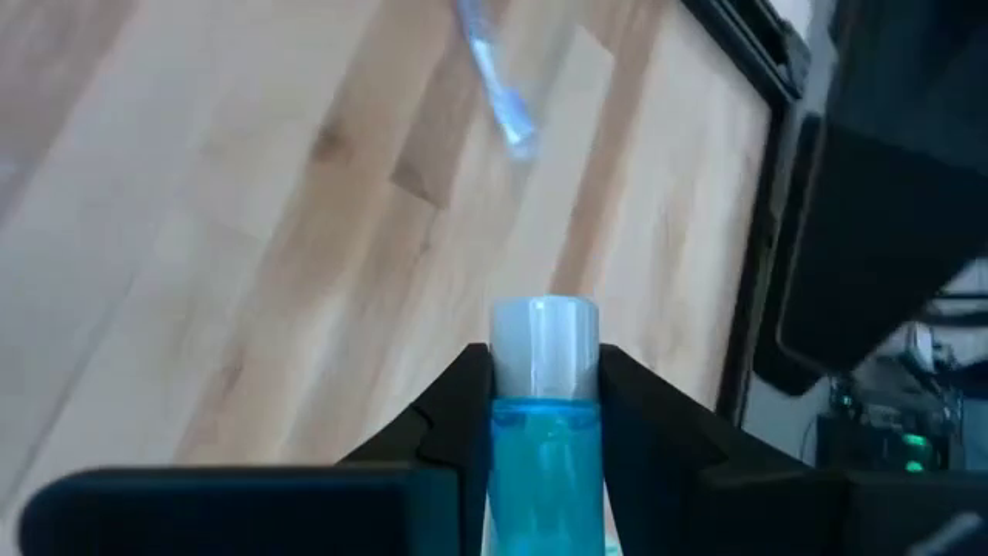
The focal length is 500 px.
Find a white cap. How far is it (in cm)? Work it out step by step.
Location: (544, 326)
Edges: (491, 348), (598, 348)
Size in the image = 598 − 491 = 107 px
Real size ≈ 2.0 cm
Distance = focal length × real size ÷ size in the image = 500 × 2.0 ÷ 107 = 9.3 cm
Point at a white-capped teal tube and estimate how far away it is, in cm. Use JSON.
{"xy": [547, 464], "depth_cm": 8.7}
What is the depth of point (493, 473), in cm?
9.0
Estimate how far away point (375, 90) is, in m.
0.276
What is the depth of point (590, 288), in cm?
36.8
